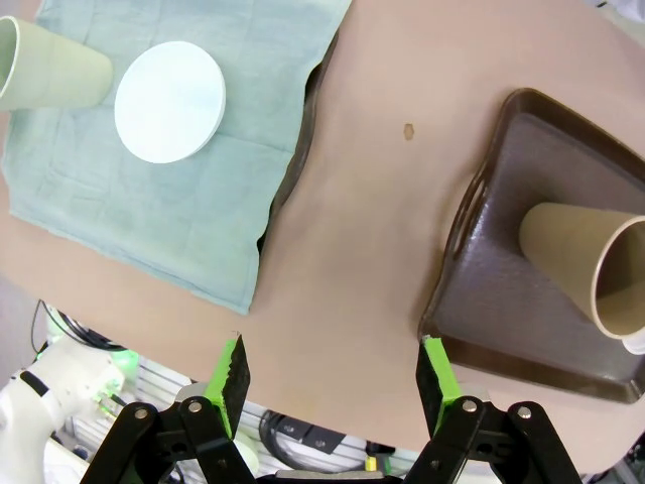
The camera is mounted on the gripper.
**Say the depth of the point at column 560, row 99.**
About 27.7 centimeters

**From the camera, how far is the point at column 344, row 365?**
About 40.0 centimeters

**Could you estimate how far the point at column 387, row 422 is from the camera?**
About 41.2 centimeters

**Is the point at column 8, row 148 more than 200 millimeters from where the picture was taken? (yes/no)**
Yes

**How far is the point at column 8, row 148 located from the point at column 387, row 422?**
About 61.8 centimeters

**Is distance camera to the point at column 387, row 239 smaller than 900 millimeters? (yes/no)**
Yes

